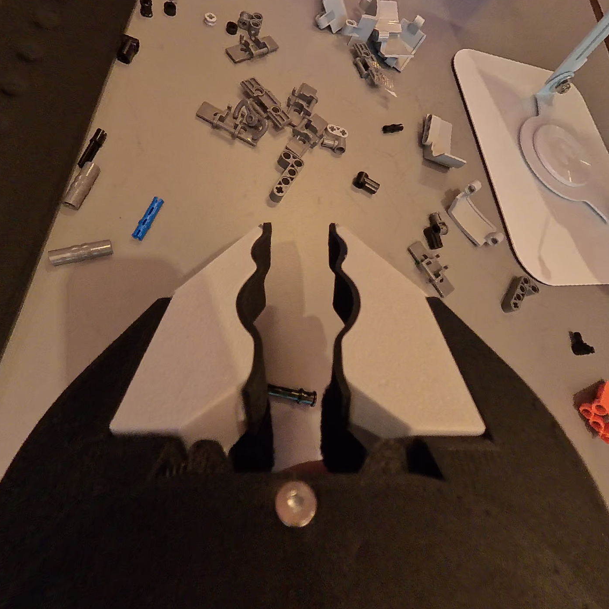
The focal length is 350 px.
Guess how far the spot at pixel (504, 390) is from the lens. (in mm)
73 millimetres
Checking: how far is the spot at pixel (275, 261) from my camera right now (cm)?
19 centimetres
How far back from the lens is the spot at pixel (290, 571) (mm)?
48 millimetres
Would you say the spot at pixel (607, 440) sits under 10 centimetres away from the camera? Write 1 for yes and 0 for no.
0
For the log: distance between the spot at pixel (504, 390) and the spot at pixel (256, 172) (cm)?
17 centimetres
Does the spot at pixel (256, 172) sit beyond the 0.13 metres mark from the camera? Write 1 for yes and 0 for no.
1
